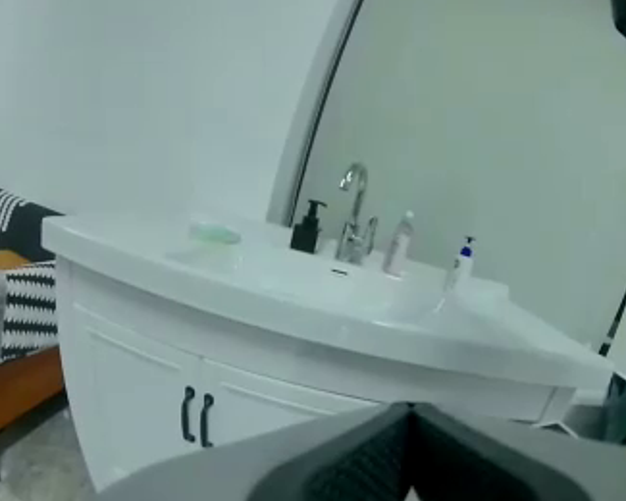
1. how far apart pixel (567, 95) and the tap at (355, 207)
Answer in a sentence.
As the crow flies, pixel (567, 95) to the tap at (355, 207) is 101.4 centimeters.
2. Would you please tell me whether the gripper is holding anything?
The gripper does not appear to be holding or touching anything.
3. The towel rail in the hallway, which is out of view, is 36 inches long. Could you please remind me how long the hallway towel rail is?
The hallway towel rail is 36 inches long.
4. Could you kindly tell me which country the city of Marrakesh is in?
Marrakesh is in Morocco.
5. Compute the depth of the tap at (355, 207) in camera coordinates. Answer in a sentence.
Seen from the camera, the tap at (355, 207) lies at a depth of 76.9 centimeters.
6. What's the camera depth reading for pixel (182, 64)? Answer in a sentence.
The camera depth at pixel (182, 64) is 90.8 centimeters.
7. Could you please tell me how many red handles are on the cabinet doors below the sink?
There are two handles visible on the cabinet doors, but they are black rather than red.
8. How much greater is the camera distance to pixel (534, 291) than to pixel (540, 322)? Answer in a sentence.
Behind pixel (540, 322), at a greater camera distance, sits pixel (534, 291), by 41.5 centimeters.
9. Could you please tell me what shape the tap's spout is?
Curved, like a hook
